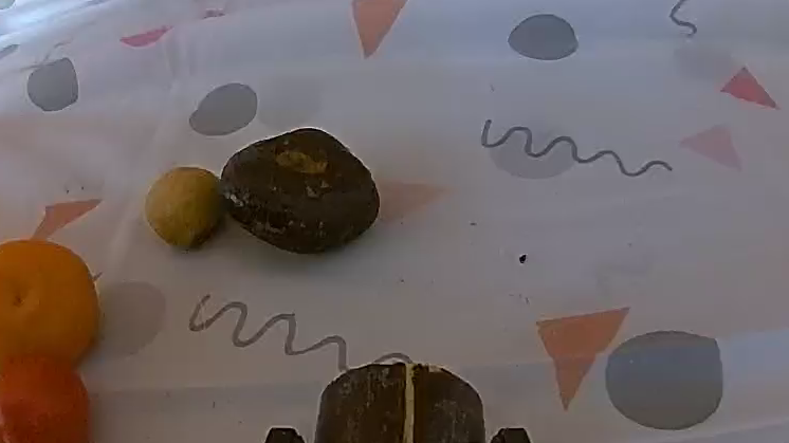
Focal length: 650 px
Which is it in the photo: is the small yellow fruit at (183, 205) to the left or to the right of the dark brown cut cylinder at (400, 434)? Left.
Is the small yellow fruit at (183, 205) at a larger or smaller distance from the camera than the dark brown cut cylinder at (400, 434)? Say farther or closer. Farther.
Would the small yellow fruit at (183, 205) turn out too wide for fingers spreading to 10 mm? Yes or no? Yes.
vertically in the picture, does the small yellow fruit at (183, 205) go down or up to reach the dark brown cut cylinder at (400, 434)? Down.
